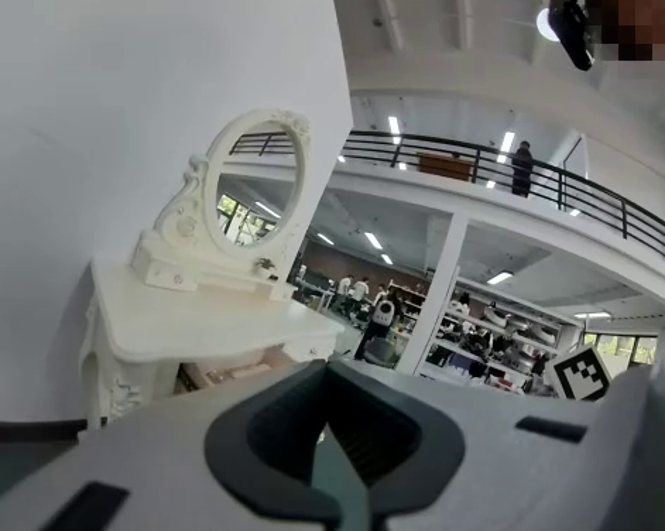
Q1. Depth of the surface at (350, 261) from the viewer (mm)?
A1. roughly 7279 millimetres

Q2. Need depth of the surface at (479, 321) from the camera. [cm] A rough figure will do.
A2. roughly 245 centimetres

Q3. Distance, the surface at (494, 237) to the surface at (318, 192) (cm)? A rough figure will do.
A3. roughly 335 centimetres

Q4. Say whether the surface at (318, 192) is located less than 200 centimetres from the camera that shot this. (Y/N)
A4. Y

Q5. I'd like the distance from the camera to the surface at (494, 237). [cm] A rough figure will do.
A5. roughly 305 centimetres

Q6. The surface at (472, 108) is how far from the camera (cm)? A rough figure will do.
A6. roughly 353 centimetres

